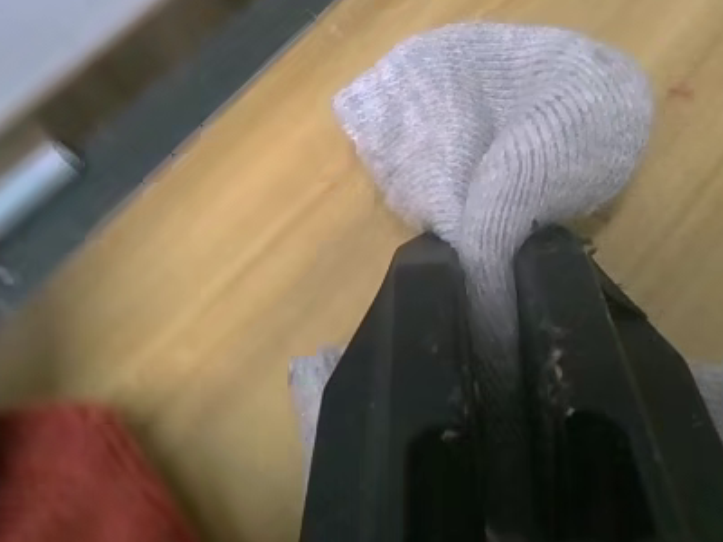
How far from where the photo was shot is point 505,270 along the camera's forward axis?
0.292 feet

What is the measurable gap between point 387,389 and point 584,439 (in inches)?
0.75

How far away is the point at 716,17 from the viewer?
135 mm

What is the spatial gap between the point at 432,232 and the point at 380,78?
0.095 feet

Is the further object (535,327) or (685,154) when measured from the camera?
(685,154)

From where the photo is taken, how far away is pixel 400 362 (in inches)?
2.82

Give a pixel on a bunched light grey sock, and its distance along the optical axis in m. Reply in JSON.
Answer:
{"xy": [505, 130], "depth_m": 0.099}

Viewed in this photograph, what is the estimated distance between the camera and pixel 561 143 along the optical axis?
0.094m

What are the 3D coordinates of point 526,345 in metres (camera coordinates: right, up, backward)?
(0.018, -0.008, -0.077)

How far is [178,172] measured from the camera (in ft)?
0.492

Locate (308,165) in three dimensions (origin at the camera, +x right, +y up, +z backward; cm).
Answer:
(-1.0, 2.1, -14.1)

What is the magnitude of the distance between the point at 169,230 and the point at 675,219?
97 mm

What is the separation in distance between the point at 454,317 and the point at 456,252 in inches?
0.69

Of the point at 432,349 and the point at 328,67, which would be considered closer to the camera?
the point at 432,349

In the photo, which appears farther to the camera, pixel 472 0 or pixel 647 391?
pixel 472 0

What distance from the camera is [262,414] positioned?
12.3 cm

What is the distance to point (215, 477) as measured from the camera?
120 millimetres

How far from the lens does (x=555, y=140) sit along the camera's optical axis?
0.310ft
